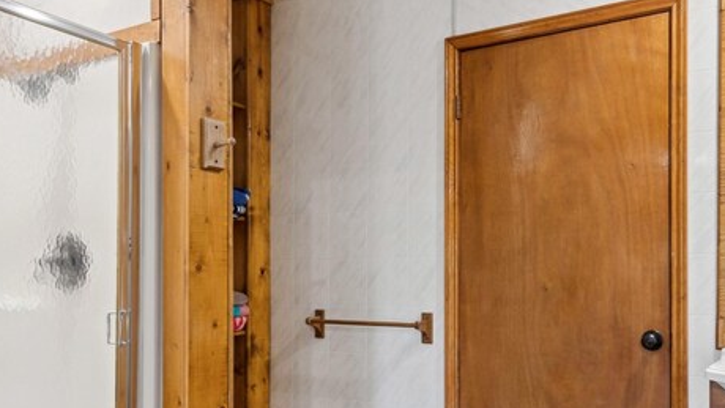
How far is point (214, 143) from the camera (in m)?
1.703
